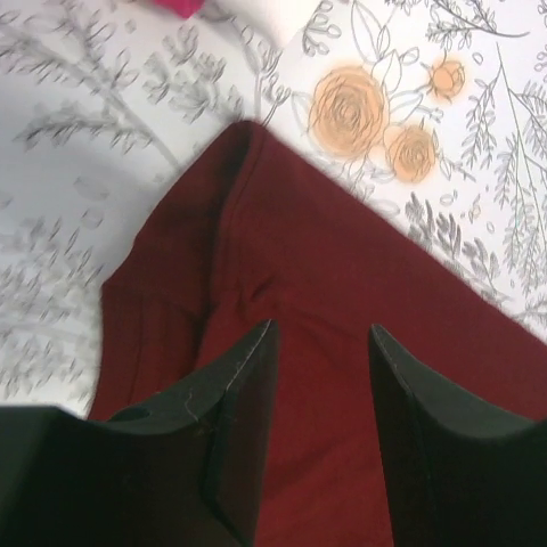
1. Is the maroon cloth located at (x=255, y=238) left or right of the gripper, and by how much? Give it in centimetres. Round it. Answer in JSON. Positive means right.
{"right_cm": -3}
2. How much reach is still needed along the approach axis to get level with the maroon cloth? Give it in centimetres. Round it. Answer in JSON.
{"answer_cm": 6}
